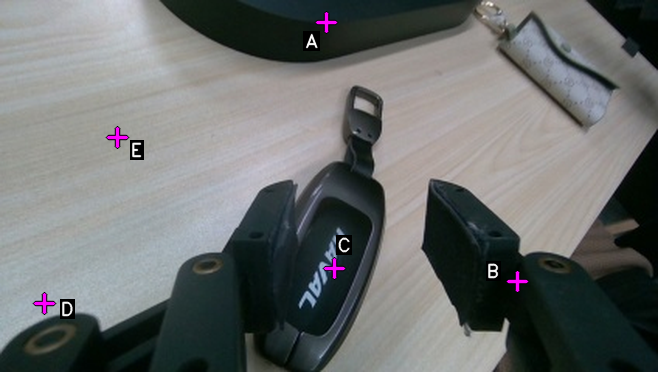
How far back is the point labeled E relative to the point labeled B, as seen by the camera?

7.0 cm

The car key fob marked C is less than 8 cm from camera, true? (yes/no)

no

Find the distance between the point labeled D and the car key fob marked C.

9.7 cm

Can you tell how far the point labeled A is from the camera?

17.8 cm

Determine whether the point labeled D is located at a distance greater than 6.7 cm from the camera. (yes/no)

yes

